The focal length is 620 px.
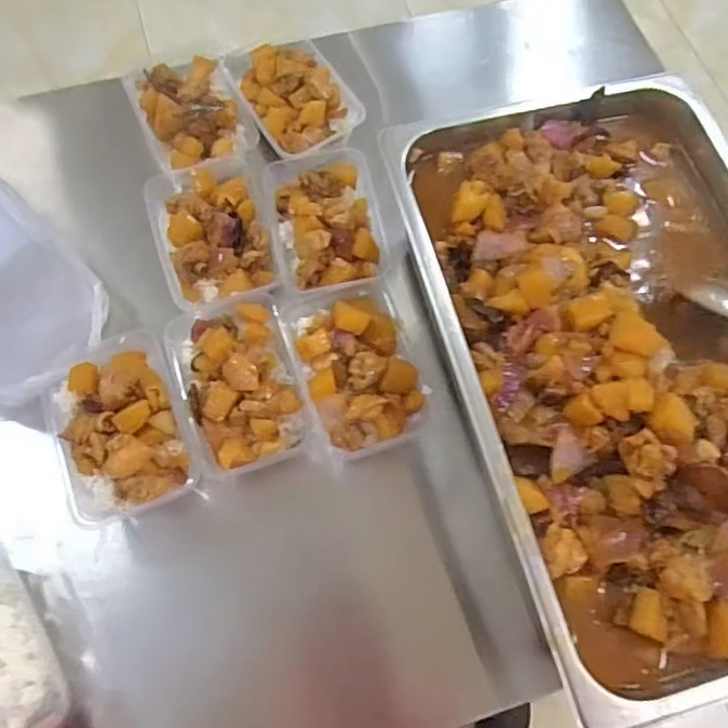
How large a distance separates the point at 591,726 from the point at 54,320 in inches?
22.48

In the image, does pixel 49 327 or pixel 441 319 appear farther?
pixel 49 327

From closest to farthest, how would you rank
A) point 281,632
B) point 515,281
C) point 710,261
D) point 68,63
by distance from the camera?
point 515,281 < point 710,261 < point 281,632 < point 68,63

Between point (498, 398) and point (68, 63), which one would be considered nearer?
point (498, 398)

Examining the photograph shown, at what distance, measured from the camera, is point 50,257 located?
1.908 feet

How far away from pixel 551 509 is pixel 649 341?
152 millimetres

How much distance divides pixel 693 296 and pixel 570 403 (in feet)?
0.516

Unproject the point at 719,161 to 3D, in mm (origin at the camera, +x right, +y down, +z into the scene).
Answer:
(342, -194, 598)

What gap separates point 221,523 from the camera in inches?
25.84

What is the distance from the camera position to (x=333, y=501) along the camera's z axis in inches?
28.53

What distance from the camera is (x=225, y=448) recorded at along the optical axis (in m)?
0.567

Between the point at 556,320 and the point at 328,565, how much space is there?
40.4 centimetres

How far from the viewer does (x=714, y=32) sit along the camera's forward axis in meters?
1.933

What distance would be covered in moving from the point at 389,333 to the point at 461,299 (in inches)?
3.89

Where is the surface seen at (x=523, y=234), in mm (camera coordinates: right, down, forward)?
(144, -117, 563)

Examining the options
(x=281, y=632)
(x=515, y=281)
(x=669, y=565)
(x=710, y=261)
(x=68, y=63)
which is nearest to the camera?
(x=669, y=565)

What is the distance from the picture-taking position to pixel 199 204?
2.123 ft

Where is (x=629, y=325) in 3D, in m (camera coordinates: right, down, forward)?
(0.210, -0.030, 0.493)

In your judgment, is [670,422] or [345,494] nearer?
[670,422]

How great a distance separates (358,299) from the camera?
63.1 cm

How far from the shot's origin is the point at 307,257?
0.617m

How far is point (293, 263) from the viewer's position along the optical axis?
645mm

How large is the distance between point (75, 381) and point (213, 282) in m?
0.164
